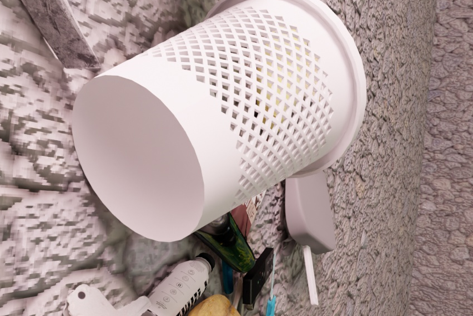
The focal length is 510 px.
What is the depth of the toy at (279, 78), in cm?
70.3
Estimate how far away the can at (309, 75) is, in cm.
76.2
